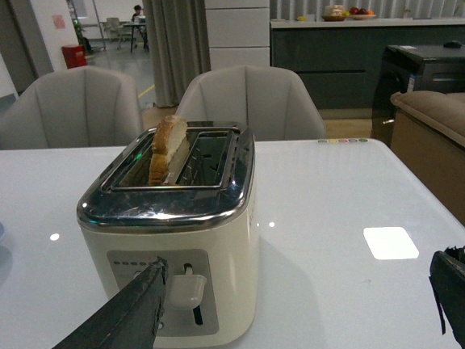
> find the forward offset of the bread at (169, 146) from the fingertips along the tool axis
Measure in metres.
About 0.236 m.
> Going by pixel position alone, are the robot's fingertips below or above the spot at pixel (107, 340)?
The robot's fingertips appear above the spot at pixel (107, 340) in the image.
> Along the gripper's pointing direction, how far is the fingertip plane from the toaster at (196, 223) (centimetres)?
Around 12.7 cm to go.
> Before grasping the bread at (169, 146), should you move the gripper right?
no
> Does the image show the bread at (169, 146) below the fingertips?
No.
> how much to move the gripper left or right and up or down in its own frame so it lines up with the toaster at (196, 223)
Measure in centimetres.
Move 5.7 cm to the left and 7.7 cm down.
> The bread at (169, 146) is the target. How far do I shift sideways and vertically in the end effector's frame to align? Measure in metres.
The in-plane displacement from the gripper axis to the bread at (169, 146) amounts to 0.101 m to the left and 0.058 m down.
